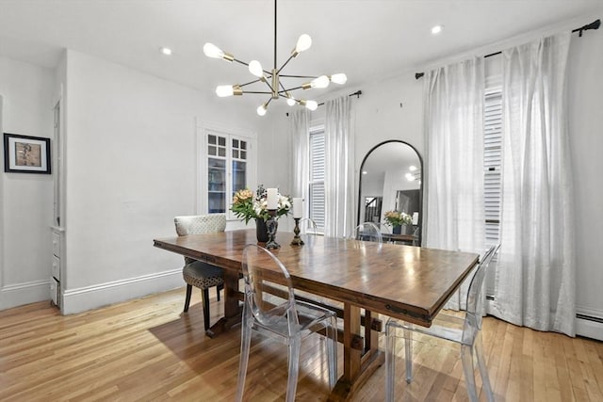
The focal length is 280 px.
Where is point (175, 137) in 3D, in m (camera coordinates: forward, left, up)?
(3.75, 1.70, 0.85)

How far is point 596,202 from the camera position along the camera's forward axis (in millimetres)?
2357

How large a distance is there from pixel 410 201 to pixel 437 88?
1.31 meters

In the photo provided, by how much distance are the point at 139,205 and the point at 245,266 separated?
2533 mm

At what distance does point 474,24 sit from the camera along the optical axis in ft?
8.17

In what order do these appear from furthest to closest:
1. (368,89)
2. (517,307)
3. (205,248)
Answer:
(368,89)
(517,307)
(205,248)

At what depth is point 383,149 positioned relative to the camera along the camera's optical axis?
11.8 feet

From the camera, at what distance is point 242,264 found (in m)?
1.56

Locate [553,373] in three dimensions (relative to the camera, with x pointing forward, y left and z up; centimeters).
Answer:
(191, -174, -119)

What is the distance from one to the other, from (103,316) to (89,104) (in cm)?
226

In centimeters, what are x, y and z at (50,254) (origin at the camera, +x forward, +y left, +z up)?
(330, 299, -64)

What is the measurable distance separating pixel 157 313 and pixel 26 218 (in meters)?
1.91

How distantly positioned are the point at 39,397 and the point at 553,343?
3726mm

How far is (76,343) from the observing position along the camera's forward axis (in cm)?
230

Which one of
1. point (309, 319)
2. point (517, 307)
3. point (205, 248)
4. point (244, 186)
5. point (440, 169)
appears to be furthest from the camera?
point (244, 186)

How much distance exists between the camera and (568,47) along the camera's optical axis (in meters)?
2.40

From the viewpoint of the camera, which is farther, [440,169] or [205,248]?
[440,169]

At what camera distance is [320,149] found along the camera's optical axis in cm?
439

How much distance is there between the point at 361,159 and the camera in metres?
3.82

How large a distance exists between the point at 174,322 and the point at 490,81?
13.1ft

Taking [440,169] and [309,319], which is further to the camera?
[440,169]

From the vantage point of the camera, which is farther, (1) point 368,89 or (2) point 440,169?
(1) point 368,89

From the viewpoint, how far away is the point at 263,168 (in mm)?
4922
